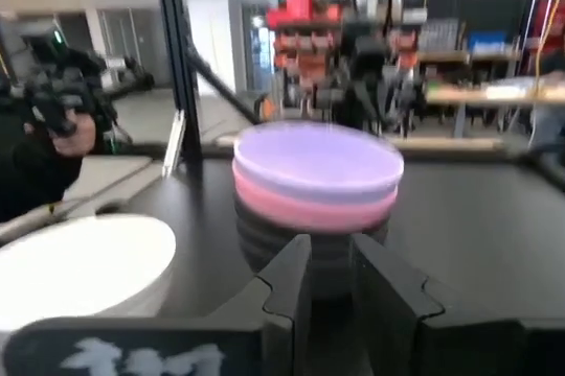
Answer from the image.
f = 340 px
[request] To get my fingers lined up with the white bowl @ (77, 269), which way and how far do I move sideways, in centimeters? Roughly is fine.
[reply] 21 cm to the left.
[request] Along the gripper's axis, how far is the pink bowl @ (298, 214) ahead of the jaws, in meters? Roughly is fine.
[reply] Roughly 0.13 m.
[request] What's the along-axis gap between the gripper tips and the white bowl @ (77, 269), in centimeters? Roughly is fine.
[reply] Roughly 16 cm.
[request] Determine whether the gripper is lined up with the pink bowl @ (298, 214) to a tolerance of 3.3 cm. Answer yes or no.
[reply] No.
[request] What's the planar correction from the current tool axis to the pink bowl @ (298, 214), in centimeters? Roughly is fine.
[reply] 1 cm to the left / 5 cm down.
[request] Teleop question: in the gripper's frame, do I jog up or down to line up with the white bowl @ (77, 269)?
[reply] Down.
